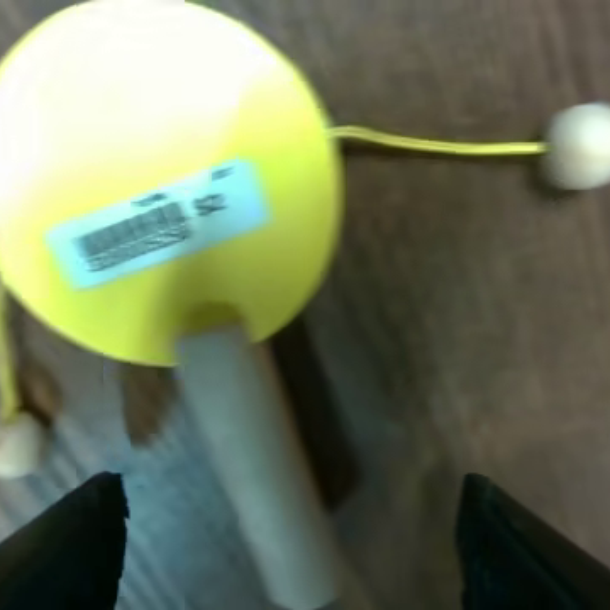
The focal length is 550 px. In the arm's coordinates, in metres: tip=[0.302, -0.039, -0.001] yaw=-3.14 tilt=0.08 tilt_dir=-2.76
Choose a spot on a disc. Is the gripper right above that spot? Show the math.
Disc: at (155, 183)
Going straight down, the gripper lands at: (288, 500)
Offset right in the image ≈ -0.018 m
Offset up in the image ≈ 0.054 m
Image right, in the arm's axes = (cos(yaw), sin(yaw)) = (cos(-3.14), sin(-3.14)) = (-1.000, -0.002)
Image up, in the arm's axes = (-sin(yaw), cos(yaw)) = (0.002, -1.000)
Move = offset right · image right + offset up · image up = -0.018 · (-1.000, -0.002) + 0.054 · (0.002, -1.000) = (0.018, -0.054) m
New position = tip + move = (0.302, -0.039) + (0.018, -0.054) = (0.320, -0.093) m
Distance to move = √(0.018² + (-0.054)²) = 0.057 m
Lined up (within 0.02 m)? 0.057 ≥ 0.02, so no
